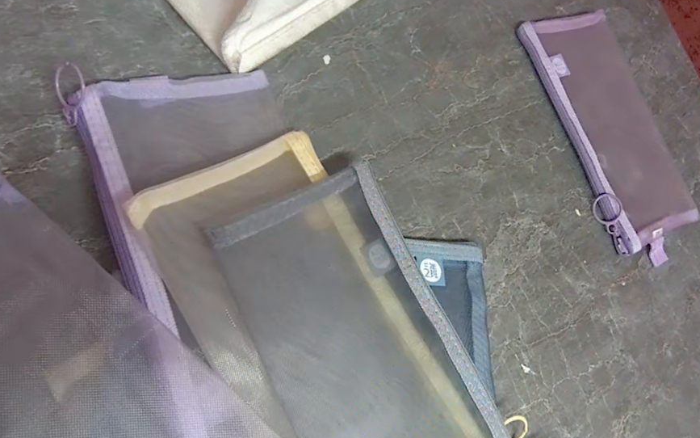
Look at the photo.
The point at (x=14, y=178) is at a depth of 0.30 m.
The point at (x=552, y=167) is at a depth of 0.44 m.
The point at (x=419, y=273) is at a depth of 0.34 m.
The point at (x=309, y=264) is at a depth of 0.33 m.
